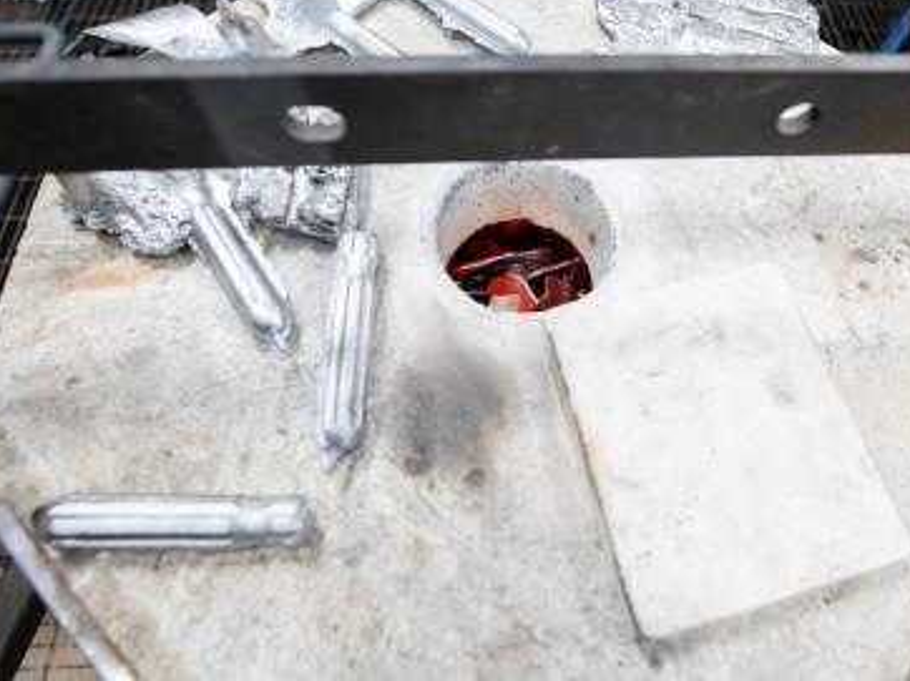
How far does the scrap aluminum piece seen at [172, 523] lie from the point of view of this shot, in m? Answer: Depth: 0.680 m.
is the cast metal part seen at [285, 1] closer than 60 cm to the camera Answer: no
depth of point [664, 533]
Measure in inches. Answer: About 27.0 in.
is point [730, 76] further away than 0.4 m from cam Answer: yes
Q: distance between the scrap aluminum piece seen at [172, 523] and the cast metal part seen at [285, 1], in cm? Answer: ~50.5 cm
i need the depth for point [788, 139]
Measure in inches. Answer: Looks like 26.0 in.
